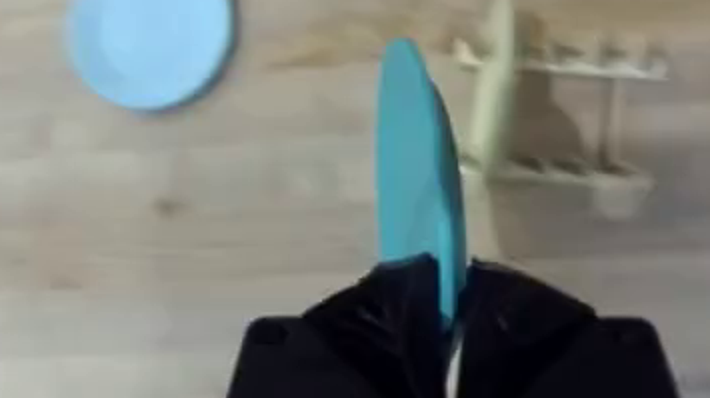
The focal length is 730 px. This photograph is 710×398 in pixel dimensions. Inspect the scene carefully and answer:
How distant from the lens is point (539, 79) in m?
0.452

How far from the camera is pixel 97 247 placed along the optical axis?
522 mm

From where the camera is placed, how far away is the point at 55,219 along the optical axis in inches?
20.88

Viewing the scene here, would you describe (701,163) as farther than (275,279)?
No

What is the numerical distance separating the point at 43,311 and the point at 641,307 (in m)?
0.400

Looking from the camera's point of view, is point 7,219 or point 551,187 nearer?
point 551,187

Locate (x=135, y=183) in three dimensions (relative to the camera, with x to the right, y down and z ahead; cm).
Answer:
(-14.7, -1.0, 51.7)

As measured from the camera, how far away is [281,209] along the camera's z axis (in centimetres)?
49.1

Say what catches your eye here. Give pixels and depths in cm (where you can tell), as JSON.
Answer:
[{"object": "teal plate", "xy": [419, 173]}, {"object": "wooden rack", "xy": [571, 123], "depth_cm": 44.6}]

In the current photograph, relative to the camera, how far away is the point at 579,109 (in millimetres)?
445

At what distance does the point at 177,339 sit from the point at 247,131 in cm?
14.7

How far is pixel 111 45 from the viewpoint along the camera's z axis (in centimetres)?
52.0

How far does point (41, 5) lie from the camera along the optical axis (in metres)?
0.540

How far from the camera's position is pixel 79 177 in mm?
527

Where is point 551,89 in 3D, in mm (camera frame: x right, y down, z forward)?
(123, -69, 450)

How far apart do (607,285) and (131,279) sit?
1.034ft

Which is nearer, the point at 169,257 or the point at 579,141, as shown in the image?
the point at 579,141

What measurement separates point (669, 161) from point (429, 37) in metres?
0.170
